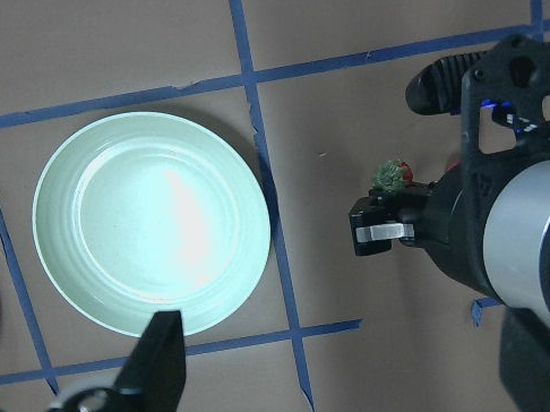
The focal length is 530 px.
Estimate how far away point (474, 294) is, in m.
0.489
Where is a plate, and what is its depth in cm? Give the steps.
Location: (151, 223)
Edge pixels: (32, 224), (269, 224)
Apparent size = 269 − 32 = 237 px
True size ≈ 19.7 cm
Depth = focal length × true size ÷ apparent size = 530 × 19.7 ÷ 237 = 44.1 cm
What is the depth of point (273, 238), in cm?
47.1
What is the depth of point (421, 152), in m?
0.453
